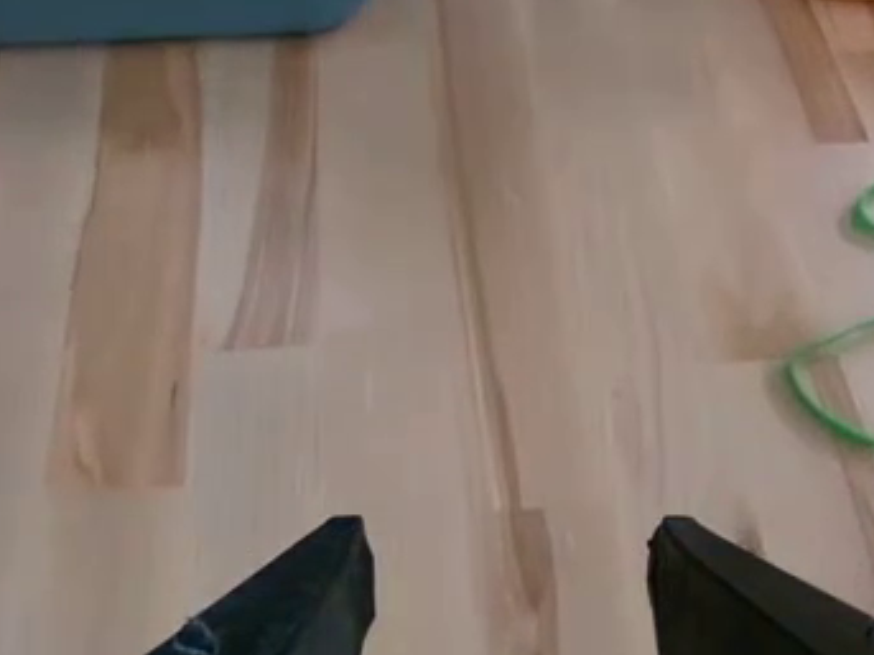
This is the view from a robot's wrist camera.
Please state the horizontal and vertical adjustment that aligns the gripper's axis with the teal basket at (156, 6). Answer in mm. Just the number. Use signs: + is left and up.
(125, 93)
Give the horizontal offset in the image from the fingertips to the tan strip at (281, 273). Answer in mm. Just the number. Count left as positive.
69
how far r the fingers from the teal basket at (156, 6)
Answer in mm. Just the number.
308
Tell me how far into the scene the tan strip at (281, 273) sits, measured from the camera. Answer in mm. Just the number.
294
